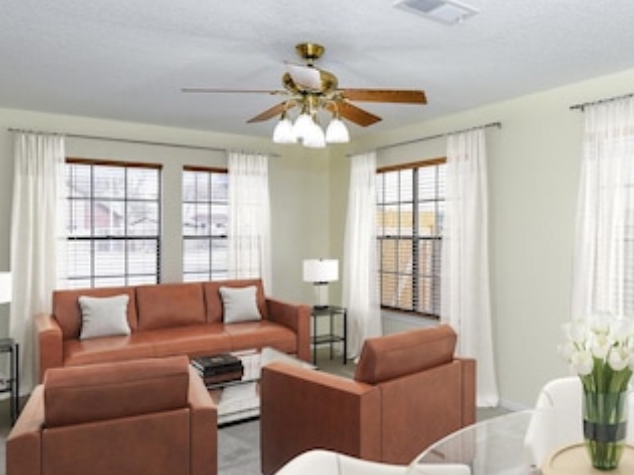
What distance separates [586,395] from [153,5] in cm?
270

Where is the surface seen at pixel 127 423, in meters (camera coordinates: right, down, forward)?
(-0.74, 0.76, 2.44)

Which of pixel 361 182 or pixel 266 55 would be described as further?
pixel 361 182

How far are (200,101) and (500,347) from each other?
3388 mm

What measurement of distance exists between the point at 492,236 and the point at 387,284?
1792mm

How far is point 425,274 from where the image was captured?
5858 millimetres

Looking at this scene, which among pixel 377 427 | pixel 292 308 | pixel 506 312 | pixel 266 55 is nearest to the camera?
pixel 377 427

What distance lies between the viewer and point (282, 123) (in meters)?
3.40

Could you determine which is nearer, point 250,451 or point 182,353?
point 250,451

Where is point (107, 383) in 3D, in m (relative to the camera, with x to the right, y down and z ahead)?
(-0.81, 0.59, 2.44)

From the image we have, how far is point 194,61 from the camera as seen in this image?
3950 mm

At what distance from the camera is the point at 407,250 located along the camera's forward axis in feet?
20.1

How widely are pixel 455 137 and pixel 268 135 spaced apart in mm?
2509

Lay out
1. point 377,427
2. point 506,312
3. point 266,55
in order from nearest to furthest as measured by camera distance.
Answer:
point 377,427 → point 266,55 → point 506,312

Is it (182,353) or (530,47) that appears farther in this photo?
(182,353)

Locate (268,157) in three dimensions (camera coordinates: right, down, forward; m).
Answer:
(-0.51, -0.94, 6.95)

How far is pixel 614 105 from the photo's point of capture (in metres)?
3.64

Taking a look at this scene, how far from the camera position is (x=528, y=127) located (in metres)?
4.48

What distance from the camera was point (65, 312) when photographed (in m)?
5.64

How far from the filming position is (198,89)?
4.45 meters

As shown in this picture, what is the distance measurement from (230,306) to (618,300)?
3.92 meters

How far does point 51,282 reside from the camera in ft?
19.1

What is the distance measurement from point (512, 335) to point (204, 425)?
9.88 ft
